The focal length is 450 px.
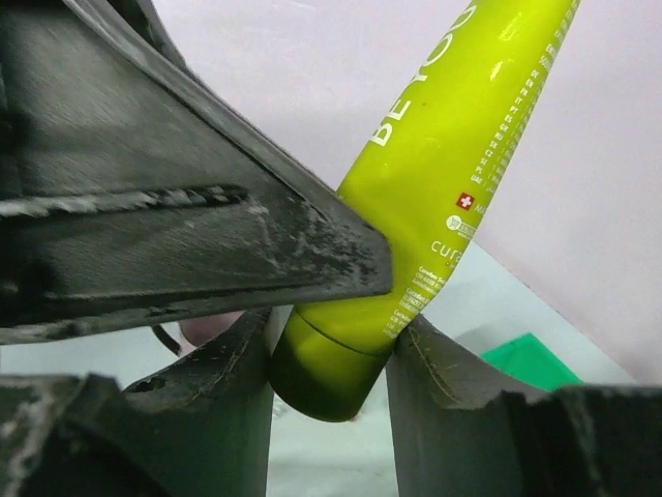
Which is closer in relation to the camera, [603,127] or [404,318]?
[404,318]

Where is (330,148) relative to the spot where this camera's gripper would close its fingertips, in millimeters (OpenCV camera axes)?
(-1, -173, 544)

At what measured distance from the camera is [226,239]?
85 millimetres

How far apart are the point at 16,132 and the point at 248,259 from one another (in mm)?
47

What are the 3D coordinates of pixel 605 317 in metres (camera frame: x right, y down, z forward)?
(0.392, 0.098, 0.629)

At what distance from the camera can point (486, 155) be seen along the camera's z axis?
0.099 meters

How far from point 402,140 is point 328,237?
31 millimetres

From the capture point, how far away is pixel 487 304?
0.662 metres

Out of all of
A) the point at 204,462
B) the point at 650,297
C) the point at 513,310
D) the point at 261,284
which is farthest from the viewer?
the point at 513,310

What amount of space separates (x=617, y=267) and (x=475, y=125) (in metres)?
0.624

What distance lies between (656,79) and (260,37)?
0.479m

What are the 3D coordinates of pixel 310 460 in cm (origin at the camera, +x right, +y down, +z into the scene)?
(-2.0, 20.7, 43.2)

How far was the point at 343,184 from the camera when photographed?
11.0cm

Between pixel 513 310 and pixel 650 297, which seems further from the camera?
pixel 513 310

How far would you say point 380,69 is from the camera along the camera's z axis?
65.3cm

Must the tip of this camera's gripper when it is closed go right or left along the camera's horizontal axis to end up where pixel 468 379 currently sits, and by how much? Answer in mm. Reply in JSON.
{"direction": "right", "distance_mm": 24}

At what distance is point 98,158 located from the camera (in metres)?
0.080

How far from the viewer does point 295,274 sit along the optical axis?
0.088 meters

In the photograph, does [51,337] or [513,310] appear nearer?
[51,337]

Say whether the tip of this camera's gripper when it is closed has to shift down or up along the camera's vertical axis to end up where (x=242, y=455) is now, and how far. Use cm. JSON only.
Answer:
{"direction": "down", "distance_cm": 2.3}

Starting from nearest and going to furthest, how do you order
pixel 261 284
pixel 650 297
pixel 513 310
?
pixel 261 284 < pixel 650 297 < pixel 513 310

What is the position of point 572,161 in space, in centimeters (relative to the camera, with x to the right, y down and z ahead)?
(34.6, -12.5, 63.2)

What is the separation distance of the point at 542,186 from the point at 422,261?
0.659 m

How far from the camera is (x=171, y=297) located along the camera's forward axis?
84 millimetres

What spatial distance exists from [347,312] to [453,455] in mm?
46

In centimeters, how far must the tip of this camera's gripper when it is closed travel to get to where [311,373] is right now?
4.5

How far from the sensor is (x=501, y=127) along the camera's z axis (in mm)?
98
